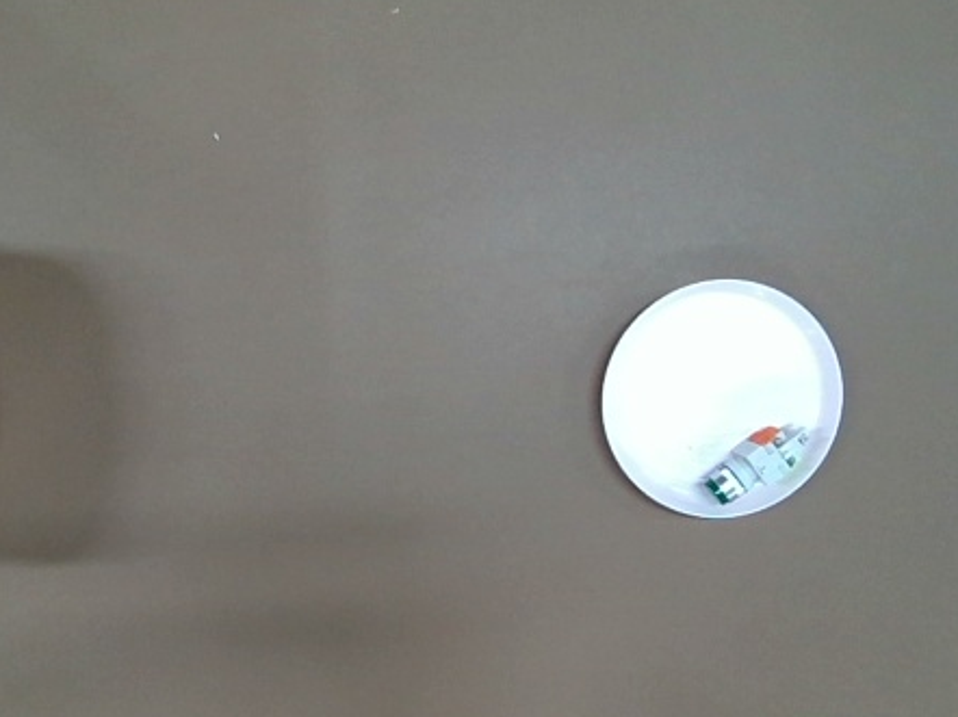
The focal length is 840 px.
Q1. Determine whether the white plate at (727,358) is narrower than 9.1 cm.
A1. Nope

